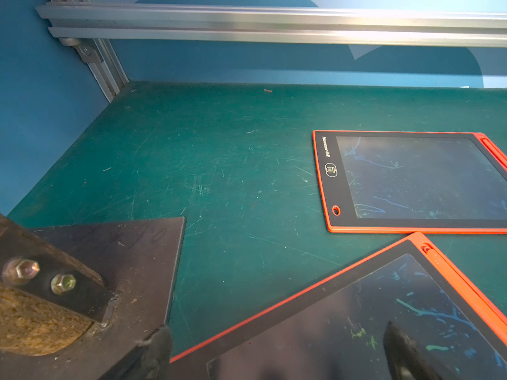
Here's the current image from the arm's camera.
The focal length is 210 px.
Give the distance from the end effector fingertips to the stylus at pixel (487, 143). Tell me briefly. -> About 33.1 cm from the stylus at pixel (487, 143).
Find the left/right offset of the tablet at pixel (434, 182) relative to the tips of the gripper. Tell me briefly. -> Looks like 16.3 cm to the right.
How far away does the tablet at pixel (434, 182) sit from the point where this was shot? Answer in a sentence. -> I'd estimate 22.1 cm.
Tell me the up/down offset of the tablet at pixel (434, 182) relative to the end effector's line of sight in the wrist image. Tell me briefly. -> Around 0.9 cm up, I think.
